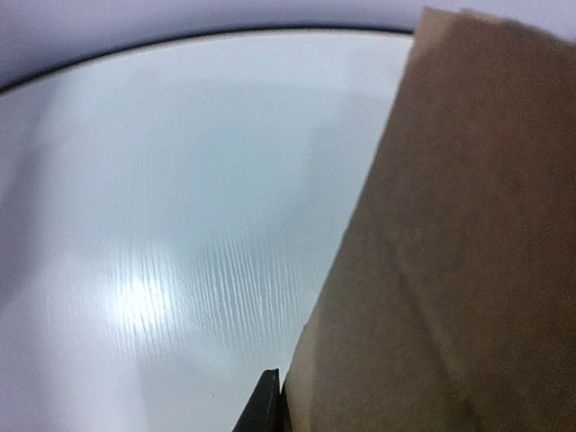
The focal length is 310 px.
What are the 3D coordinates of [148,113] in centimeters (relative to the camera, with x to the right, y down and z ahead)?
(-14.2, -11.1, 29.8)

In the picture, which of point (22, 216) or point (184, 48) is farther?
point (184, 48)

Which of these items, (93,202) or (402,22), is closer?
(93,202)

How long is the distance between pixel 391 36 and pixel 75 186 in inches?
16.78

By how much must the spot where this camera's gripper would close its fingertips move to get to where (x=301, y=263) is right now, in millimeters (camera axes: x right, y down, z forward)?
(17, -13, 178)

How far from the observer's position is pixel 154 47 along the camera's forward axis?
1.059 feet

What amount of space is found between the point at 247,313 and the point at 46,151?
0.292 m

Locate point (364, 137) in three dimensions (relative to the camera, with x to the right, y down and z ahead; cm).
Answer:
(8.7, -8.3, 30.4)

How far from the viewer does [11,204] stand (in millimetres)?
265

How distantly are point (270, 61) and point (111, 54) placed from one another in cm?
23.5

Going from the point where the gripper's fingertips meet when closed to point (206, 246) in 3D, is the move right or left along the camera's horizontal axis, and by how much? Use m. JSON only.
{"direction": "left", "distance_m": 0.068}

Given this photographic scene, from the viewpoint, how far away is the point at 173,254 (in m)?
0.265

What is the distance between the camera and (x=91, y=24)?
0.960 ft

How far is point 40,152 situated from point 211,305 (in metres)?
0.271

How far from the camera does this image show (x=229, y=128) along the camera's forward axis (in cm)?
29.8

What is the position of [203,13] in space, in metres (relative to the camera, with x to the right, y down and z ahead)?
(-0.097, -0.259, 0.327)

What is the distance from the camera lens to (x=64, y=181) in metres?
0.275

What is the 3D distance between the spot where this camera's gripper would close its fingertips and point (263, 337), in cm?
17.0

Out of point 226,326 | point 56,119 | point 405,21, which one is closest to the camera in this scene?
point 226,326

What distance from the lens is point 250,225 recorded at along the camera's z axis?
0.276 m

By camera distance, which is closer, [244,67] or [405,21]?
[244,67]

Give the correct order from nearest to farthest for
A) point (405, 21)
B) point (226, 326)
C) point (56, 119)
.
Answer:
point (226, 326)
point (56, 119)
point (405, 21)

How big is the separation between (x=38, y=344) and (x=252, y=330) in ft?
0.760

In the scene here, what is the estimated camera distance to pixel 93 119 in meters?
0.294

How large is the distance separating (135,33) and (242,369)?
1.376ft

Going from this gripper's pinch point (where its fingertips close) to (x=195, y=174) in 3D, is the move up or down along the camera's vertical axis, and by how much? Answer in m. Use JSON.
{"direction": "up", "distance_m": 0.095}

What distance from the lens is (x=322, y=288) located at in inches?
10.38
